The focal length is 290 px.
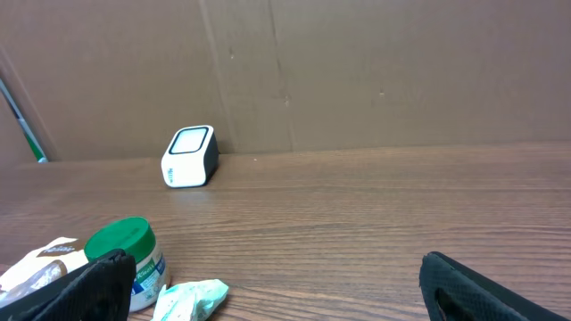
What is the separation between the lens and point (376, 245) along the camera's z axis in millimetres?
359

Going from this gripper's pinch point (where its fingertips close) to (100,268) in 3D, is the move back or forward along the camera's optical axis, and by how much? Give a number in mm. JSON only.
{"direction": "back", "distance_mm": 21}

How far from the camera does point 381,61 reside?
1.780 ft

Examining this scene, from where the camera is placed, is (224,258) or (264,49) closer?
(224,258)

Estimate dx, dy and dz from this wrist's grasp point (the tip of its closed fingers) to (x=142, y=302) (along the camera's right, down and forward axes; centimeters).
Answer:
(-15.5, 12.3, 22.1)

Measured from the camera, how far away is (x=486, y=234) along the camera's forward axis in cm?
34.7

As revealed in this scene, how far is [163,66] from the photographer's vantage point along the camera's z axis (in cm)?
66.6

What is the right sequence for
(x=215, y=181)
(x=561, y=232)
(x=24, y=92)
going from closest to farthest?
(x=561, y=232), (x=215, y=181), (x=24, y=92)

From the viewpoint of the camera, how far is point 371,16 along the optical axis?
0.51m

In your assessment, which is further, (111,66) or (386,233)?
(111,66)

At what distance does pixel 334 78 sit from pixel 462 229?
1.162 feet

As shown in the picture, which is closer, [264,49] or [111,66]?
[264,49]

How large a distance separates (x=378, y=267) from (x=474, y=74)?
0.41 metres

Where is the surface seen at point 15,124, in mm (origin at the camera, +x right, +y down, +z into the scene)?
(-869, -114, 931)

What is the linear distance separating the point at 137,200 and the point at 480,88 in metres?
0.68

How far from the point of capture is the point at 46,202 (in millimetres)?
615

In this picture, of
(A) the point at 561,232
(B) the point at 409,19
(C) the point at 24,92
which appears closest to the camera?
(A) the point at 561,232

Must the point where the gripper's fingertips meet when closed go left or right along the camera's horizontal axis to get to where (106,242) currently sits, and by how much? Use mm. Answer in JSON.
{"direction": "left", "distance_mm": 188}

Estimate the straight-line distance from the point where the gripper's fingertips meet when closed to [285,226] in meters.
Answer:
0.33

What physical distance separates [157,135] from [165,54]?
0.22m

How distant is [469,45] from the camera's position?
0.50m

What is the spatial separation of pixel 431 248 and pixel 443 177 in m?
0.17

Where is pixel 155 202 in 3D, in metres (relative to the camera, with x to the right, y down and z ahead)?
(-0.239, 0.082, 0.542)

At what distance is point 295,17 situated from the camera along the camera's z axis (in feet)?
1.79

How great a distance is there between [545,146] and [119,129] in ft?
3.19

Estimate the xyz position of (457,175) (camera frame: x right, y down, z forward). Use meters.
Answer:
(0.287, 0.026, 0.474)

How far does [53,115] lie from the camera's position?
0.86 metres
